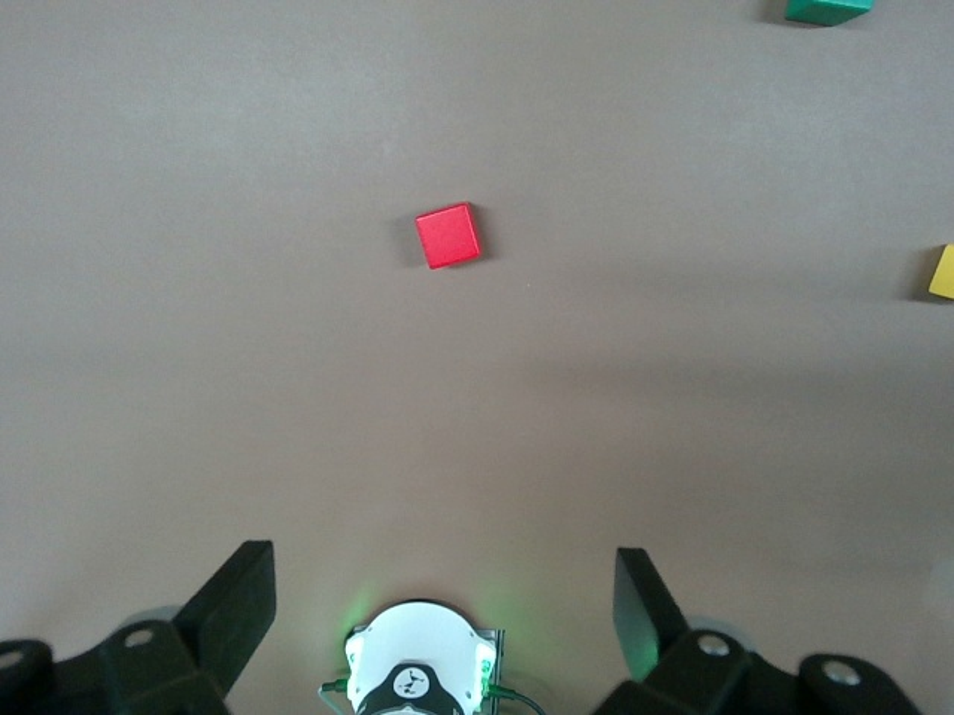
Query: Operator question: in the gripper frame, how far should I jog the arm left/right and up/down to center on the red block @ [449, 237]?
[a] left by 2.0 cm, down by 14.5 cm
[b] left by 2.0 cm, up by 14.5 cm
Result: b
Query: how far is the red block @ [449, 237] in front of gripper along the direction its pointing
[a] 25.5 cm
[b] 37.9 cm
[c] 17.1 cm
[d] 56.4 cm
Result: b
